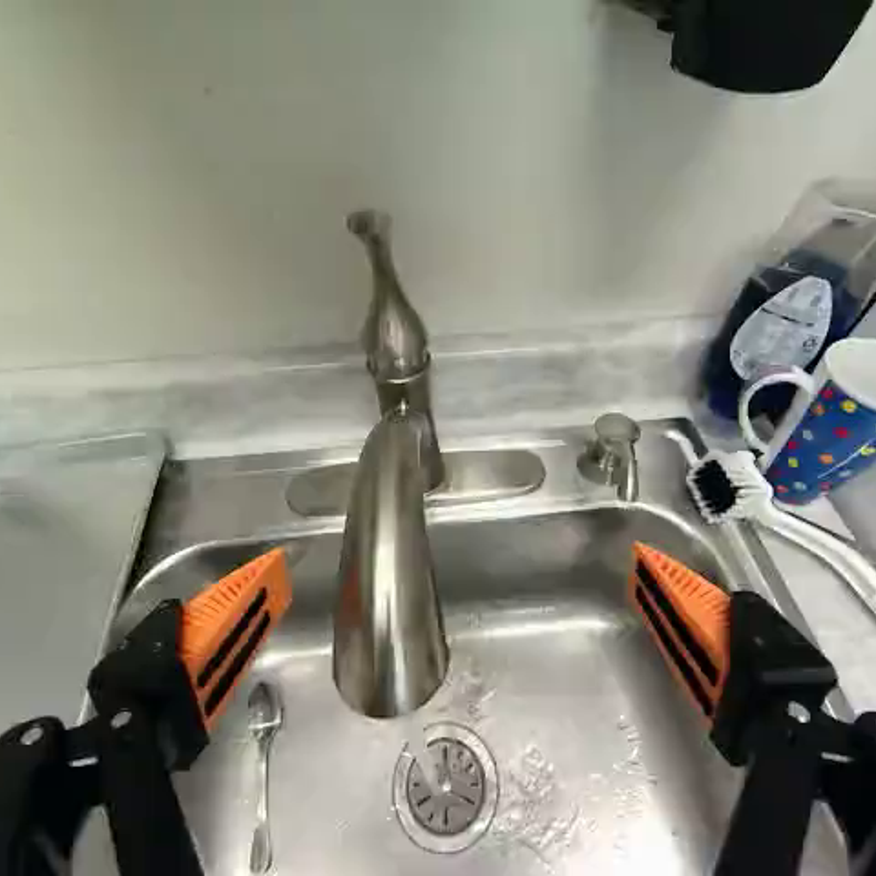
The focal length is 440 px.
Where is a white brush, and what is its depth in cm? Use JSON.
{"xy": [727, 484], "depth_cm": 38.7}
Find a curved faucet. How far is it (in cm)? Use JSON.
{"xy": [391, 656], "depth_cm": 17.3}
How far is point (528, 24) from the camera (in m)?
0.26
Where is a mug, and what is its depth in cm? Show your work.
Location: (873, 391)
Opposite edges: (820, 361), (874, 461)
Apparent size = sqrt((874 - 820)^2 + (461 - 361)^2) = 114 px
Real size ≈ 9.2 cm
Depth = focal length * real size / apparent size = 440 * 9.2 / 114 = 35.5 cm
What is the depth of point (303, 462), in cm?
46.0
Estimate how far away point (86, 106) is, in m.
0.27
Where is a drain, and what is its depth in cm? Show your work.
Location: (448, 816)
Opposite edges: (393, 788), (497, 788)
Apparent size = 497 - 393 = 104 px
Real size ≈ 11.2 cm
Depth = focal length * real size / apparent size = 440 * 11.2 / 104 = 47.4 cm
